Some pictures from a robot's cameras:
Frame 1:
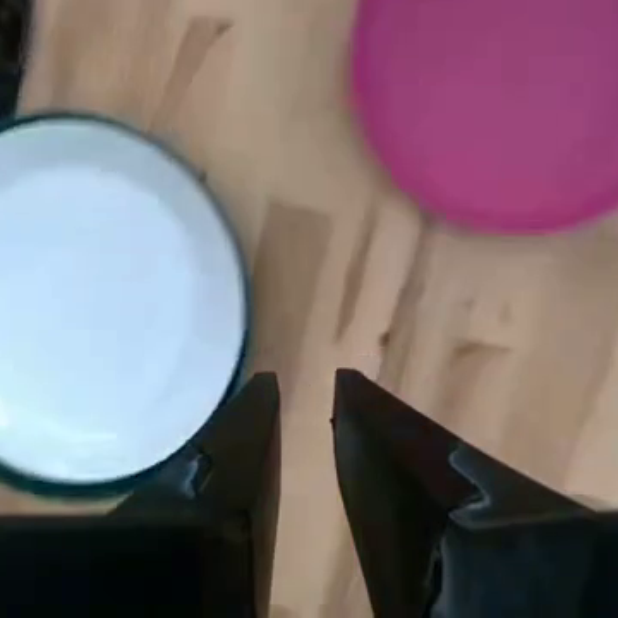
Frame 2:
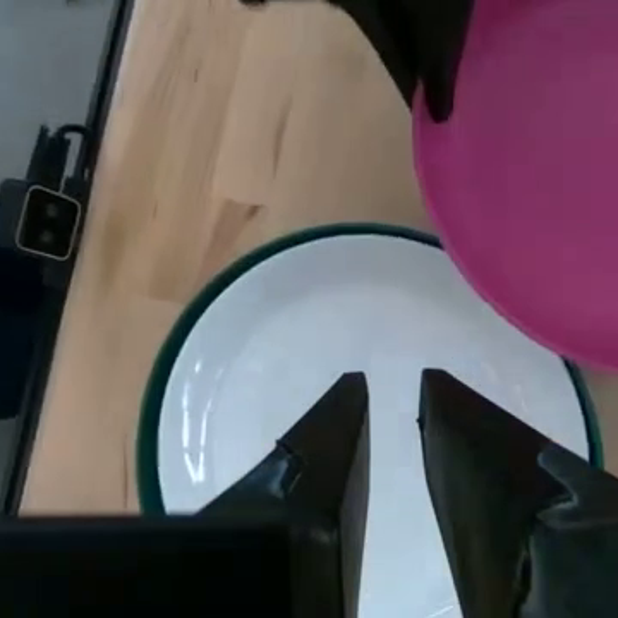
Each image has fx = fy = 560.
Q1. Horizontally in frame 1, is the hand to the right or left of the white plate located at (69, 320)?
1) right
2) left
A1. 1)

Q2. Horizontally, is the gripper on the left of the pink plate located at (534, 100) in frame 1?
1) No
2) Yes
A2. 2)

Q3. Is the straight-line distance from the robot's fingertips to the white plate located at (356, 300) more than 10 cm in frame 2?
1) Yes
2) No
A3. 1)

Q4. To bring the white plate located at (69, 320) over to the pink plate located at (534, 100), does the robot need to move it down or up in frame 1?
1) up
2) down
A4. 1)

